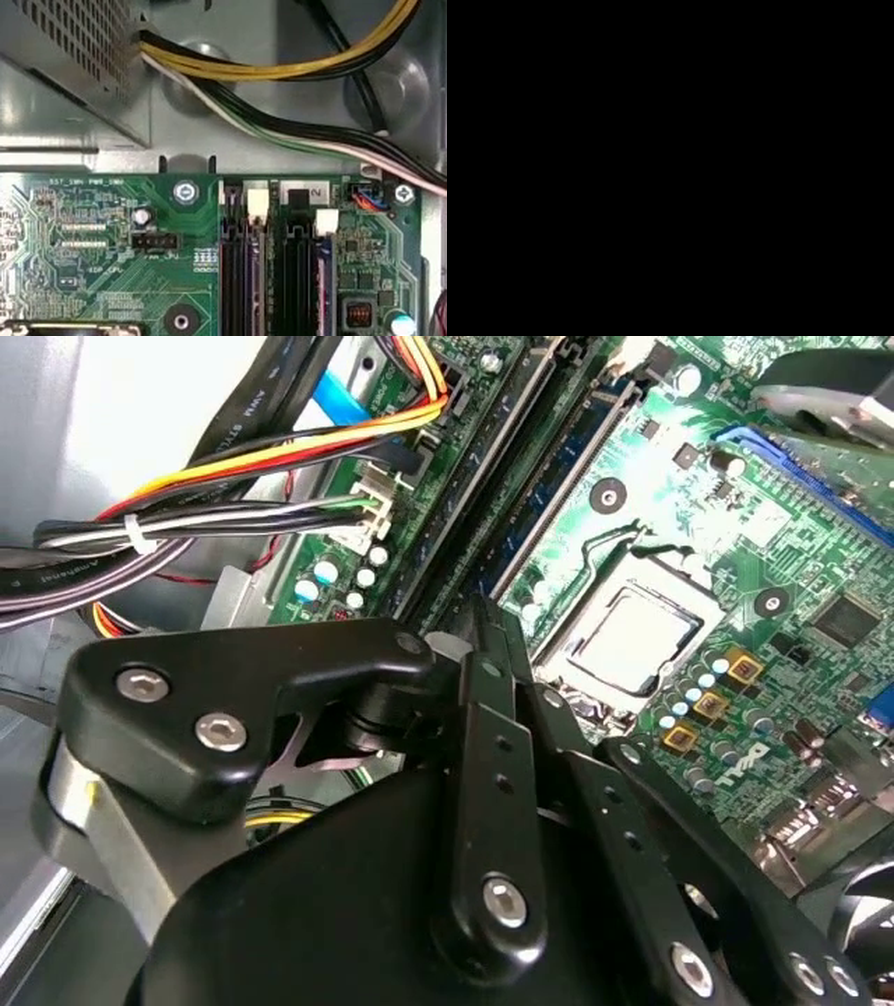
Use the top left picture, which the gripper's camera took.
range to the thin blue-green ram located at (324, 316) (metres): 0.183
the spot at pixel (151, 292) distance from lens (metres): 0.198
Distance (the spot at pixel (151, 292), the thin blue-green ram located at (324, 316)) (metres): 0.057
point-to-point distance the spot at pixel (9, 158)–the spot at pixel (420, 194) (metres): 0.140
the spot at pixel (420, 194) camera range (metres): 0.199
the spot at pixel (384, 199) depth estimate (metres): 0.198
